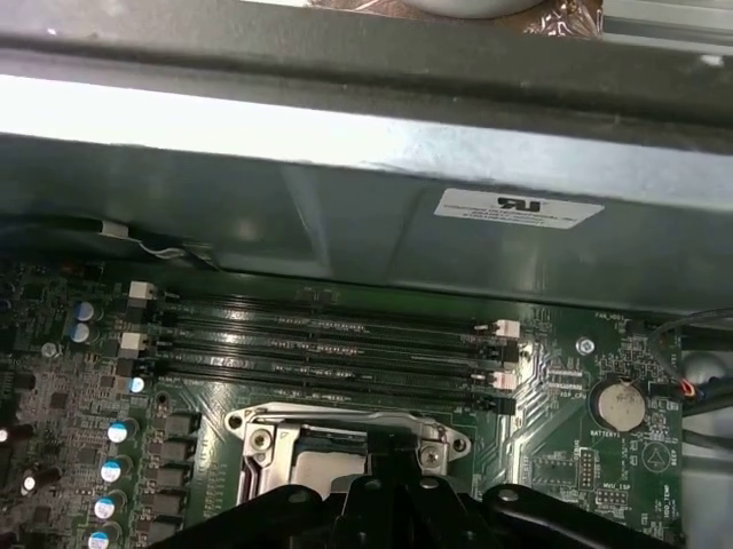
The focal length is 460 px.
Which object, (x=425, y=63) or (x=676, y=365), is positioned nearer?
(x=425, y=63)

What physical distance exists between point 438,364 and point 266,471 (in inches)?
3.24

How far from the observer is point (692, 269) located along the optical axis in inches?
4.91

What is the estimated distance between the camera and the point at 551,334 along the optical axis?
0.198 meters

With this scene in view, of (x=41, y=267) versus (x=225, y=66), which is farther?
(x=41, y=267)

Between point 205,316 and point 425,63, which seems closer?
point 425,63

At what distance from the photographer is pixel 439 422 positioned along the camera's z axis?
19.0 centimetres

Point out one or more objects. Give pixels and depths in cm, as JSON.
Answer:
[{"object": "case wall", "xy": [345, 219], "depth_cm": 10.9}]

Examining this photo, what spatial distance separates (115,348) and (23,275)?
53 mm

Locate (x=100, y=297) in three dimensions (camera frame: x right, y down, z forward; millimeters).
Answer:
(-114, 8, 195)

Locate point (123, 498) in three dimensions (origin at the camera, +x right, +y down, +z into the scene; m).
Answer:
(-0.098, 0.089, 0.182)

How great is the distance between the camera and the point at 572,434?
19.2 cm

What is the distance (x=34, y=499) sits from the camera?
0.598 feet

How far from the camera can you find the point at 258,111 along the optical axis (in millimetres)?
51

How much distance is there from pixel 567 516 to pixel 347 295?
0.119 metres

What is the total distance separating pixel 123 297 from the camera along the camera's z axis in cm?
19.5

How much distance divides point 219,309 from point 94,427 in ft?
0.230

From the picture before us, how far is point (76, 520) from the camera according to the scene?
0.181 metres
